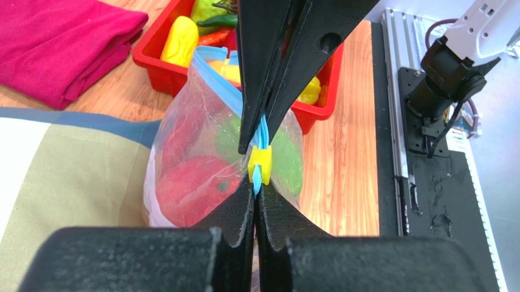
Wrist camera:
Input: what's the forward distance to the green mango seen at <204, 11> from the fingertips along the gripper's axis
Tell me briefly.
Output: 41.9 cm along the approach axis.
Input: can u tell if the green mango seen at <204, 11> is left or right of gripper
Tell me briefly.
Output: The green mango seen at <204, 11>? left.
